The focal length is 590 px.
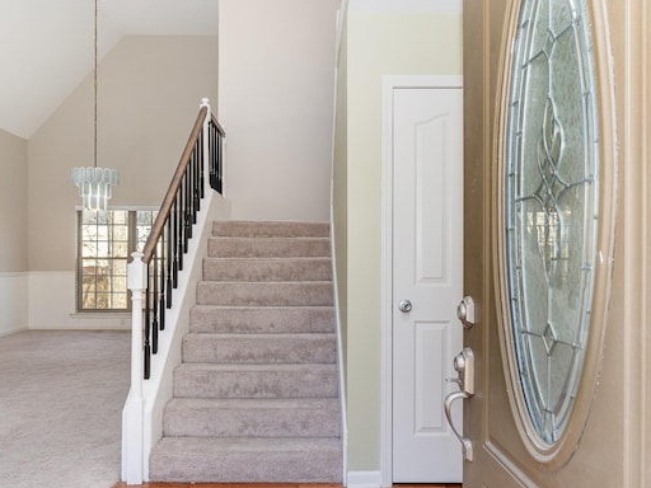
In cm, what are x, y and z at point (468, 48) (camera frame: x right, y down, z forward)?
(30, -41, 123)

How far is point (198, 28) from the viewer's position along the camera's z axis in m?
8.56

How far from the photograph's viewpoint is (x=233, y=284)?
417 centimetres

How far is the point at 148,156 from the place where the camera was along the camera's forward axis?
8.74m

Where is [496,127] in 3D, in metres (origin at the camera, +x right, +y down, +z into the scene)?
(0.30, -0.20, 1.04)

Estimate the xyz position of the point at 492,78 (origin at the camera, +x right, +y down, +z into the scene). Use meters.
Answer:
(0.30, -0.30, 1.07)

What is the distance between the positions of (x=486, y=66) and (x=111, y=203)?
8.39 m

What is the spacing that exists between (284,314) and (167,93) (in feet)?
19.5

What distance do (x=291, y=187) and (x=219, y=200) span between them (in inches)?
44.4

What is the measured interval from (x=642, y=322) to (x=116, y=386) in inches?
200

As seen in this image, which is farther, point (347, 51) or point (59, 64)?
point (59, 64)

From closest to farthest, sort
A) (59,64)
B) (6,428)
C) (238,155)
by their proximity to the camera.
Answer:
(6,428)
(238,155)
(59,64)

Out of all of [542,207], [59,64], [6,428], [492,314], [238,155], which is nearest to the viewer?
[542,207]

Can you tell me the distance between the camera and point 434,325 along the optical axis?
10.3 feet

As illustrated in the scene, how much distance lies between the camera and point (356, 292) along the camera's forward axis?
309 centimetres

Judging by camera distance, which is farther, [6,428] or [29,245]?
[29,245]

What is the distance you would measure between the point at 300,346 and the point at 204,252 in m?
1.24

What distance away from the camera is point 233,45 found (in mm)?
6106

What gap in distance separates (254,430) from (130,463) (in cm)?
67

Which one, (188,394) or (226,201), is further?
(226,201)

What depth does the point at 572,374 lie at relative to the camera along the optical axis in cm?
77

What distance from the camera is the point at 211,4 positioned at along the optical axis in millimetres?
7837

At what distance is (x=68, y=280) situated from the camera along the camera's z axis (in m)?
8.80
